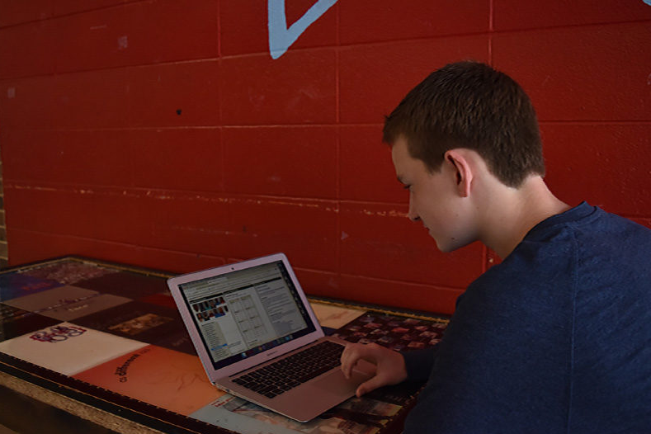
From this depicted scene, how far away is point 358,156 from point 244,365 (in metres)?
0.90

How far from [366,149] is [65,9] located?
1.79m

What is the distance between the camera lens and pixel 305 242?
2.11 m

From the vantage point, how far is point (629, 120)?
152 cm

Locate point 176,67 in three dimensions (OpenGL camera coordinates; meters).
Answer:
(-0.63, 0.64, -2.34)

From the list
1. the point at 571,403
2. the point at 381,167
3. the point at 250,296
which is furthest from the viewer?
the point at 381,167

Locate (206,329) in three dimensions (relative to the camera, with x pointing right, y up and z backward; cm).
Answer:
(-29, -27, -131)

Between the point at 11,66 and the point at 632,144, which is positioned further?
the point at 11,66

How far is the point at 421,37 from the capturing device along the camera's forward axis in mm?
1770

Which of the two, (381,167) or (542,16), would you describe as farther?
(381,167)

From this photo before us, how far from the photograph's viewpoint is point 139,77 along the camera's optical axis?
8.12ft

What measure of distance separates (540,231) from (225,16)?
1744mm

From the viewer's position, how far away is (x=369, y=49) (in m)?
1.87

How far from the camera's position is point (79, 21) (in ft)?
8.68

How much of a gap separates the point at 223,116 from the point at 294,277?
0.95 metres

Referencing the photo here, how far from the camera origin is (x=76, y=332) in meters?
1.65

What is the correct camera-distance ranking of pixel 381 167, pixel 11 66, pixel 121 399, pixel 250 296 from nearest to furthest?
pixel 121 399 < pixel 250 296 < pixel 381 167 < pixel 11 66

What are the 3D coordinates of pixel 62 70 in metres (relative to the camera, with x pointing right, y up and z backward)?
(-1.32, 0.73, -2.77)

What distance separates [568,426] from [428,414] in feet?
0.61

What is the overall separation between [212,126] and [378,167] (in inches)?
30.8

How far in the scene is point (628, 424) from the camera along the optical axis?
73cm

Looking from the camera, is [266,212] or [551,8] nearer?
[551,8]

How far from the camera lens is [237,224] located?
7.48ft
